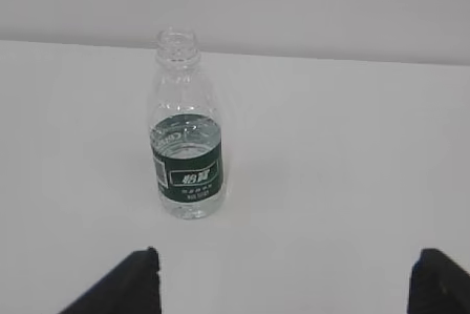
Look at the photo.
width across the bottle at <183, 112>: 5.6 cm.
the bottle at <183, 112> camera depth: 40.6 cm.
